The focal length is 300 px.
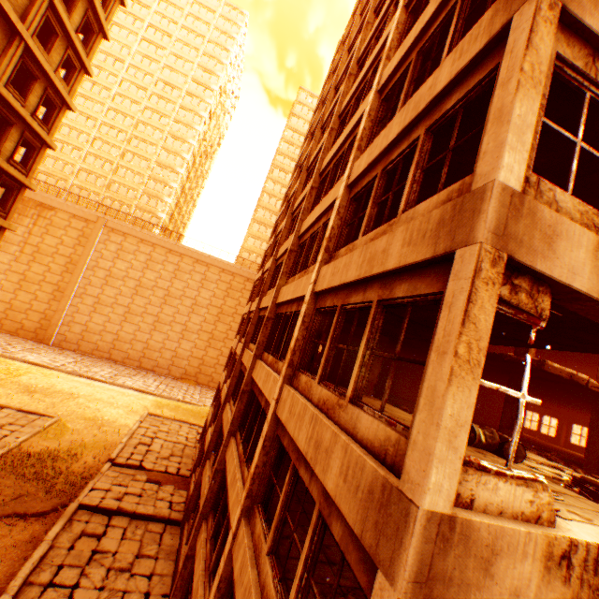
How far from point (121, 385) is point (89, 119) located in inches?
1856

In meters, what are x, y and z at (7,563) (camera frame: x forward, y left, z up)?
(11.06, 10.77, -9.77)

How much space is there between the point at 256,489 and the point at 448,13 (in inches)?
420

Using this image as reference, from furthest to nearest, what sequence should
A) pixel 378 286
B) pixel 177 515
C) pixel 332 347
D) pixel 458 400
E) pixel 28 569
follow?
pixel 177 515, pixel 28 569, pixel 332 347, pixel 378 286, pixel 458 400

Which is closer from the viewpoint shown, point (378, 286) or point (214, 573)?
point (378, 286)

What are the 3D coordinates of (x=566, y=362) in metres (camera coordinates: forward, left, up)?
(20.70, -18.47, -4.37)

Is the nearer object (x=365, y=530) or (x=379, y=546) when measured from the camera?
(x=379, y=546)

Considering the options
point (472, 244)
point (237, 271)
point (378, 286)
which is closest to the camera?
point (472, 244)

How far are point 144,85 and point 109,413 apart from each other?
186ft

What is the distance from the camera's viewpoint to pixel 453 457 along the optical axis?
8.28 feet

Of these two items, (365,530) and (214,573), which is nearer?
(365,530)

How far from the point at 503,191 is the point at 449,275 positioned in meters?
0.92

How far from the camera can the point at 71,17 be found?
1781 centimetres

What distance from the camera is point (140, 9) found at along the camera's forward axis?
54531 mm

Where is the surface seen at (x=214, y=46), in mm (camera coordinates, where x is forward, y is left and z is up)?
(57750, 16332, 48817)

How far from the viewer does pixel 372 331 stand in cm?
446

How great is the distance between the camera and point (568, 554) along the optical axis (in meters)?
2.78

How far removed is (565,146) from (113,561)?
62.9 ft

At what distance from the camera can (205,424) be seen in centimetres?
2520

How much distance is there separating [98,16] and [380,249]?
27271 millimetres

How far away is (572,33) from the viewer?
3.49 meters

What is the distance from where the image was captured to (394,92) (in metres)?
7.75

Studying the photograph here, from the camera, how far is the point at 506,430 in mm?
11828
